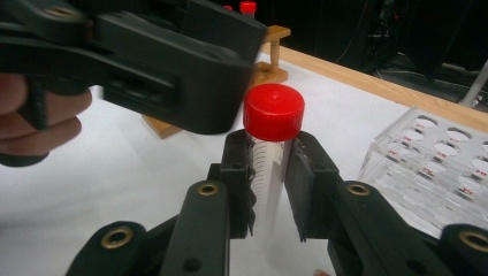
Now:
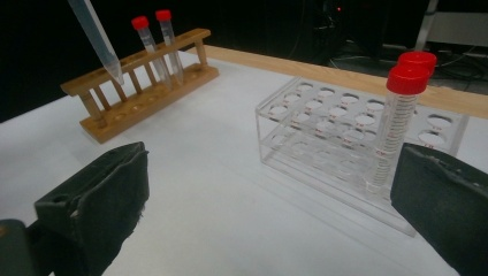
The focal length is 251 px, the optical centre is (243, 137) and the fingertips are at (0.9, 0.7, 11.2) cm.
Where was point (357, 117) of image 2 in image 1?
out of view
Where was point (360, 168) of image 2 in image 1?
out of view
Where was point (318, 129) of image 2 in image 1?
[461, 187]
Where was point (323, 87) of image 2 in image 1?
[451, 127]
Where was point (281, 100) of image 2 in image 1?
[400, 135]
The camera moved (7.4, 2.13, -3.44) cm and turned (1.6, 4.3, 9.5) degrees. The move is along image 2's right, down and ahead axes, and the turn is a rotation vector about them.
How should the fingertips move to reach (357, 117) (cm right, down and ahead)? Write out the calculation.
In image 1: out of view, so can't triangulate
Depth by eye ~ 21.5 cm
Right of the camera = (x - centre x) * depth / focal length = (357 - 243) * 21.5 / 251 = 9.8 cm
Down from the camera = (y - centre y) * depth / focal length = (117 - 137) * 21.5 / 251 = -1.7 cm
From the fingertips = (right, down, depth) - fingertips = (9.8, -1.7, 21.5) - (0.9, 0.7, 11.2) = (8.9, -2.4, 10.3) cm
If I closed now, would that point be between the fingertips? no
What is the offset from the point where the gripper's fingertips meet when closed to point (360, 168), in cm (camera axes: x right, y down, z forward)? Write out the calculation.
In image 1: out of view, so can't triangulate
Depth by eye ~ 21.8 cm
Right of the camera = (x - centre x) * depth / focal length = (360 - 243) * 21.8 / 251 = 10.2 cm
Down from the camera = (y - centre y) * depth / focal length = (168 - 137) * 21.8 / 251 = 2.7 cm
From the fingertips = (right, down, depth) - fingertips = (10.2, 2.7, 21.8) - (0.9, 0.7, 11.2) = (9.3, 2.0, 10.6) cm
If I closed now, would that point be between the fingertips? no
